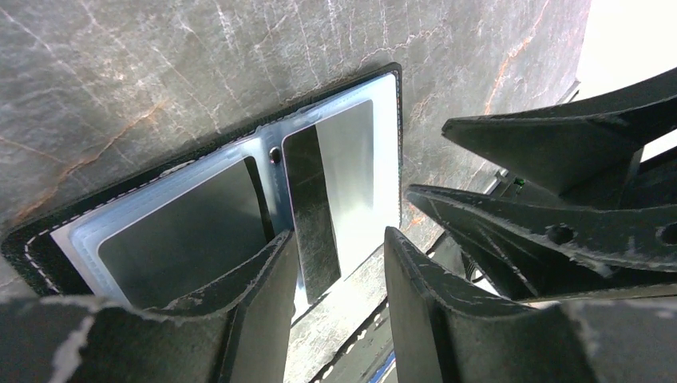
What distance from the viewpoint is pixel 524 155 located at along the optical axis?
0.18 meters

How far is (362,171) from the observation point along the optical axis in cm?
17.7

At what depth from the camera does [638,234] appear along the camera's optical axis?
108mm

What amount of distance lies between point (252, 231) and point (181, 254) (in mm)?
28

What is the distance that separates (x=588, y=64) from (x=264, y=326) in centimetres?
62.6

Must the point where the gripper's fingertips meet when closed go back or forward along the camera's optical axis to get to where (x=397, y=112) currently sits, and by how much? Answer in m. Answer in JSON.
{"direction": "forward", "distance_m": 0.035}

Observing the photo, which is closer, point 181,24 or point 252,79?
point 181,24

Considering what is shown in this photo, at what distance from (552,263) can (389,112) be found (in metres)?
0.10

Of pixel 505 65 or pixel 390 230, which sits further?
pixel 505 65

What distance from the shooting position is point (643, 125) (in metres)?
0.14

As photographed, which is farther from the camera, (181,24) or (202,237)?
(202,237)

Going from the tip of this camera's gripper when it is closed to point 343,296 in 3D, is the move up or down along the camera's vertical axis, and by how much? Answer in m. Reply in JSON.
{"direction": "down", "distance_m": 0.042}

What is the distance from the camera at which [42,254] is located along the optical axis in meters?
0.09

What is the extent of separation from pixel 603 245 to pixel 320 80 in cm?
11.9

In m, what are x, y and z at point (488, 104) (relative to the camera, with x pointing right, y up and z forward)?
(0.119, 0.073, 0.283)

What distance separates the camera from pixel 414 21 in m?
0.18

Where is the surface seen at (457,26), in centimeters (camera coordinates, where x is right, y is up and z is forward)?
(7.0, 10.3, 21.2)

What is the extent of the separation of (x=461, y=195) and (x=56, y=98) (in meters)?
0.15

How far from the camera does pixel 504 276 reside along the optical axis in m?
0.17

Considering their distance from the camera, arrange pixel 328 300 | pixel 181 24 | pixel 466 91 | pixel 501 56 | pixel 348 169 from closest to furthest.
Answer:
pixel 181 24, pixel 348 169, pixel 328 300, pixel 466 91, pixel 501 56

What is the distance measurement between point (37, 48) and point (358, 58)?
0.369 ft

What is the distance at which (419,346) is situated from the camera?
0.08 metres

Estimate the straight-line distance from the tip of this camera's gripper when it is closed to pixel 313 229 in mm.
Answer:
18

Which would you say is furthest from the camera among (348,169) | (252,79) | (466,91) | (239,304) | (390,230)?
(466,91)

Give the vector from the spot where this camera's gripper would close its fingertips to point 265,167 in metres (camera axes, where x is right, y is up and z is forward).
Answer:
(-0.028, 0.028, -0.019)

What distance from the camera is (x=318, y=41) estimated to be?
13.6 cm

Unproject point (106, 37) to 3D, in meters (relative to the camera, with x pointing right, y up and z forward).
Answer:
(-0.060, 0.039, 0.086)
